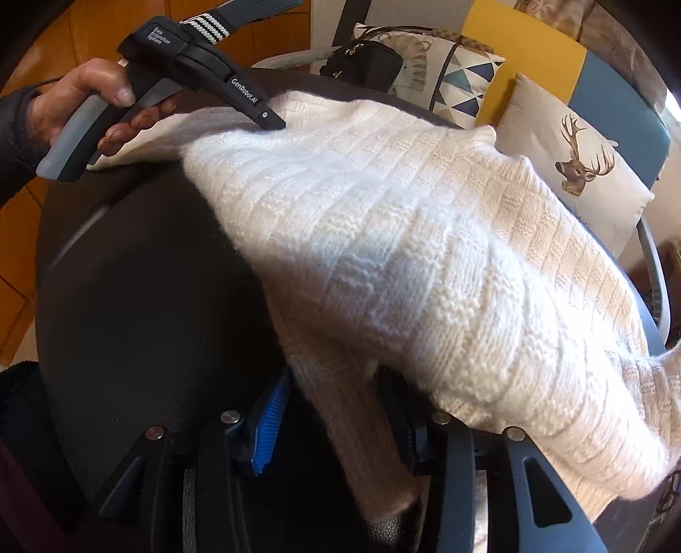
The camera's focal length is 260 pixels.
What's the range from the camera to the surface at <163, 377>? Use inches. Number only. 4.5
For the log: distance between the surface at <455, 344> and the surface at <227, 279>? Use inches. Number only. 4.9
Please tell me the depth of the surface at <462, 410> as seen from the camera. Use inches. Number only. 3.5
